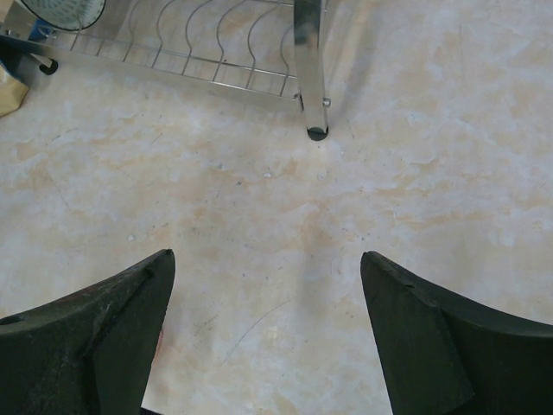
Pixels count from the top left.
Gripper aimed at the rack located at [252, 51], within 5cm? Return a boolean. False
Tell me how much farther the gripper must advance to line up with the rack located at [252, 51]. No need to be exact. Approx. 33cm.
